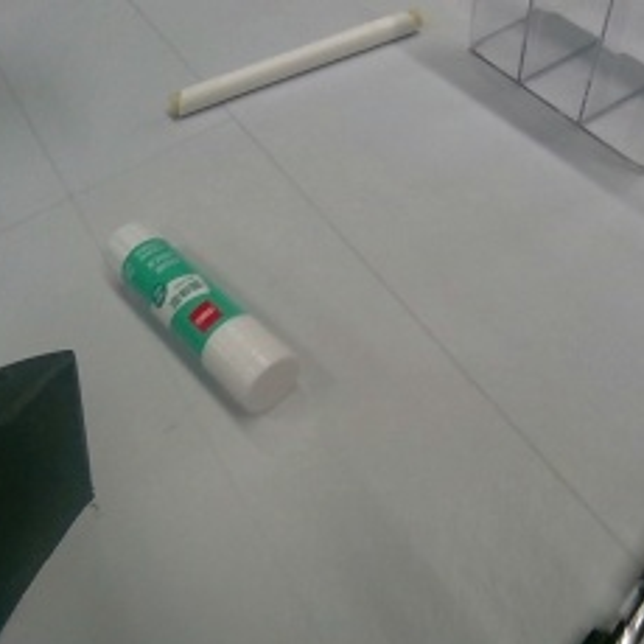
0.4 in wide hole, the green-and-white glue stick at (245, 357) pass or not nope
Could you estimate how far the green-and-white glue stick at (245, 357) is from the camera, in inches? 8 in
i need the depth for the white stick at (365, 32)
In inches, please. 13 in
